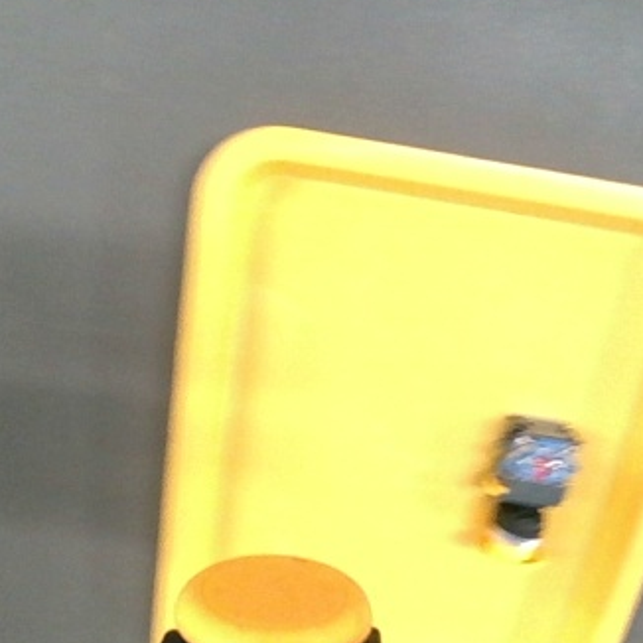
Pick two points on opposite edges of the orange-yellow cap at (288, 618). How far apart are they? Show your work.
Actual size ≈ 3.8 cm
Edge pixels: (177, 610), (372, 625)
Size in the image = √((372 − 177)² + (625 − 610)²) = 196 px
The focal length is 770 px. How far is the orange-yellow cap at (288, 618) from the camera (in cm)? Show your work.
Distance from the camera = focal length × actual size / size in the image = 770 × 3.8 / 196 = 14.9 cm
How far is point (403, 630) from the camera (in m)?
0.469
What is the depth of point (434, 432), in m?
0.416
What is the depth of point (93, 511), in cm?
44.2
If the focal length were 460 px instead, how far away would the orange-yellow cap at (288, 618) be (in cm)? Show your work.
Distance from the camera = focal length × actual size / size in the image = 460 × 3.8 / 196 = 8.9 cm
